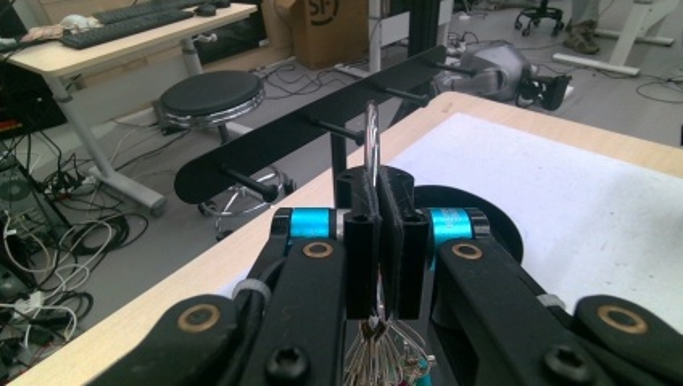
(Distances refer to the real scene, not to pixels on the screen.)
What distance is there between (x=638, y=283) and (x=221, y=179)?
37.6 centimetres

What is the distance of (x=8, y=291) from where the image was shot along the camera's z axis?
1.10 meters

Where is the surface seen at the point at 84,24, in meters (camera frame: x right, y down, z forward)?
(-0.913, -0.597, 1.231)

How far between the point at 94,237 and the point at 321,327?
159.2 centimetres

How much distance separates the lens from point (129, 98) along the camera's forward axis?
1.51 meters

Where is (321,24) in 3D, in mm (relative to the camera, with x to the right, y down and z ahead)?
(-137, -1123, 2325)

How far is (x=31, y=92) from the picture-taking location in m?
1.94

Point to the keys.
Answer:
[379, 354]

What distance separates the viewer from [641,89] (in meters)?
1.97

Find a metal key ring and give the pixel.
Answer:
(371, 134)

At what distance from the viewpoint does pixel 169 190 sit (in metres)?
1.53

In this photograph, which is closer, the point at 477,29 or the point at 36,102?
the point at 36,102

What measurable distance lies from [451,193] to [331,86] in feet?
6.57

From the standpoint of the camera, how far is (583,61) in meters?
2.25

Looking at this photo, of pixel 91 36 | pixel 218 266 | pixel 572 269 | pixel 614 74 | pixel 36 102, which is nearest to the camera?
pixel 572 269

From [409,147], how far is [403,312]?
454mm

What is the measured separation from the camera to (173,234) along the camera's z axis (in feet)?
4.34

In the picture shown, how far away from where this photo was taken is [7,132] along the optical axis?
1.96 metres

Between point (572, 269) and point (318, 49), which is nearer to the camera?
point (572, 269)
